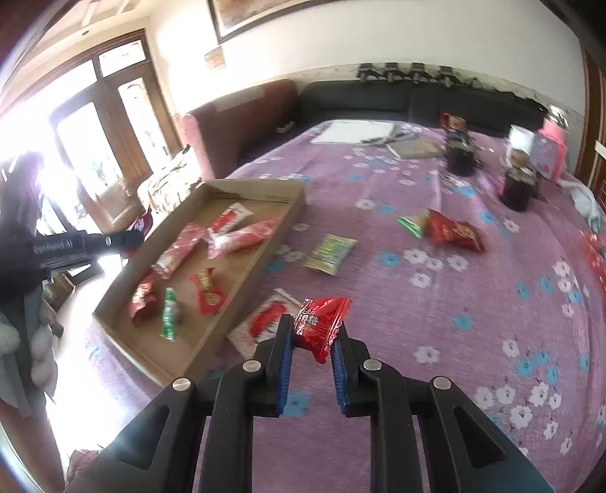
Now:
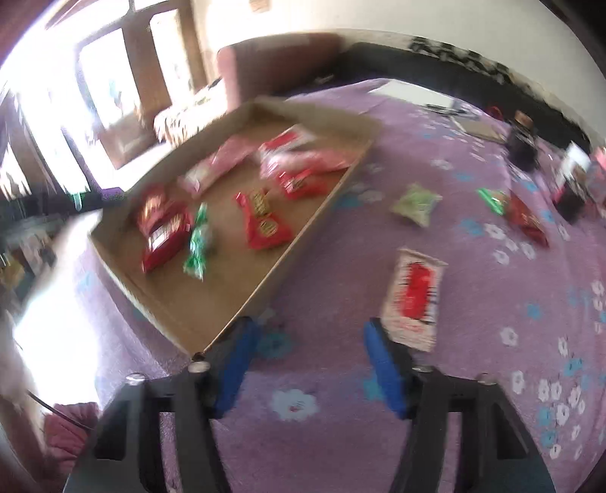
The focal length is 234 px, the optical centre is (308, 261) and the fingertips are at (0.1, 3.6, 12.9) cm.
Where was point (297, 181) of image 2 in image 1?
[235, 255]
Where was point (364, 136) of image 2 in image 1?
[290, 200]
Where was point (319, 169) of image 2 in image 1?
[251, 242]
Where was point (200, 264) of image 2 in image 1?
[171, 331]
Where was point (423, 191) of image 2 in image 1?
[335, 241]
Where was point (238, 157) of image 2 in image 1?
[194, 242]
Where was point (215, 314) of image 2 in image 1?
[183, 363]
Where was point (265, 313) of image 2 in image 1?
[214, 360]
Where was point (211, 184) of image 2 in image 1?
[176, 266]
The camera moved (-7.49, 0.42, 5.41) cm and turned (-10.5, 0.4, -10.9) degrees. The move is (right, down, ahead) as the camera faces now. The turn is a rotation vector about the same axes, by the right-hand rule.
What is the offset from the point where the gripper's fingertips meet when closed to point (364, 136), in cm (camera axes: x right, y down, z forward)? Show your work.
In image 1: (290, 200)
Lens distortion: too large to triangulate
Estimated depth ≈ 26.3 cm
Right of the camera ≈ 7.1 cm
Down from the camera ≈ -16.0 cm
Offset = (right, down, depth) − fingertips = (7.1, -16.0, 26.3) − (0.1, 3.6, 12.9) = (7.0, -19.6, 13.4) cm
Would the fingertips close on that exact spot? no
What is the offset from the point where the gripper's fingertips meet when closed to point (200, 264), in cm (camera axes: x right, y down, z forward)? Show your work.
In image 1: (171, 331)
Lens distortion: too large to triangulate
Estimated depth ≈ 15.3 cm
Right of the camera ≈ -7.7 cm
Down from the camera ≈ 0.3 cm
Offset = (right, down, depth) − fingertips = (-7.7, 0.3, 15.3) − (0.1, 3.6, 12.9) = (-7.8, -3.3, 2.4) cm
Would the fingertips close on that exact spot? no
